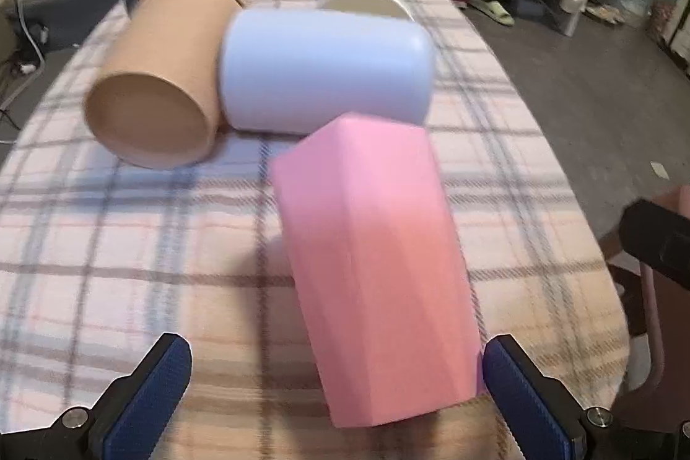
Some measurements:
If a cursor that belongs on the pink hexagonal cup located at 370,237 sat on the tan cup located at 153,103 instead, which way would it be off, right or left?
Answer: left
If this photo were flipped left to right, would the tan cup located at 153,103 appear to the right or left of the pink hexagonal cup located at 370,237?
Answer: right
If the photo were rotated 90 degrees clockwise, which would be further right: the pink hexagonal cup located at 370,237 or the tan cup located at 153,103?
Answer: the tan cup
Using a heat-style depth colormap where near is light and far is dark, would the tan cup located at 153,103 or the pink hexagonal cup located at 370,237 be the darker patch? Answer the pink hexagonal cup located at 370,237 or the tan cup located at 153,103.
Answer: the tan cup
